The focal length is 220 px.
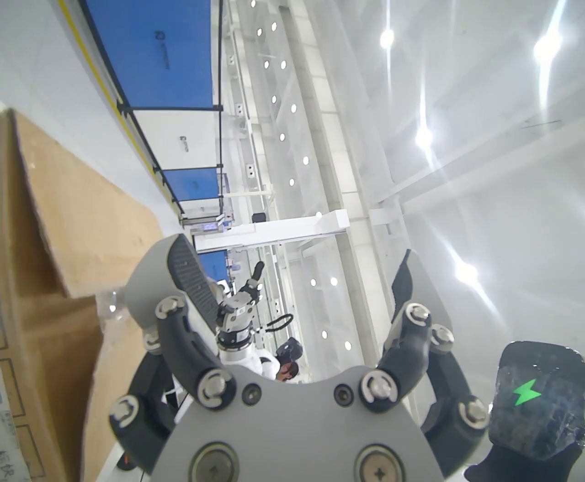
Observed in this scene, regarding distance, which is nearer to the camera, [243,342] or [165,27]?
[243,342]

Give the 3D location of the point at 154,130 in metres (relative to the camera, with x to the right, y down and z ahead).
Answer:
(-1.906, -1.454, 2.777)

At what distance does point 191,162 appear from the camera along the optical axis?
3653 mm

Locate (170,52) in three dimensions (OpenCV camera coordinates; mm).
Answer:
(-1195, -1749, 1903)

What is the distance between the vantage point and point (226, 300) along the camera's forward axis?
0.398 m

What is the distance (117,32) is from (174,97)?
0.789m

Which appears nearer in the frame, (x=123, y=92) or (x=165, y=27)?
(x=165, y=27)

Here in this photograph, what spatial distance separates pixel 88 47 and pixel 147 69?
18.76 inches

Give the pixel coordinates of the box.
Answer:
[49, 227]

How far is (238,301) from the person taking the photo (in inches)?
15.89

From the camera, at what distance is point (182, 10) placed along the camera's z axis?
62.90 inches

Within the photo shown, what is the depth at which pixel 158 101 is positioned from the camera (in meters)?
2.379

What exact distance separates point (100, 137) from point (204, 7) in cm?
143.8

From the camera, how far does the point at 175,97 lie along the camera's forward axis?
2.392 metres

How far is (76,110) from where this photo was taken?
5.018 ft

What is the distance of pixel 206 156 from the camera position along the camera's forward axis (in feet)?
11.731

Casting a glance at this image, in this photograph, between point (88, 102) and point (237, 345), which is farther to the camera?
point (88, 102)

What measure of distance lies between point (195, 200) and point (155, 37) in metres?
3.676
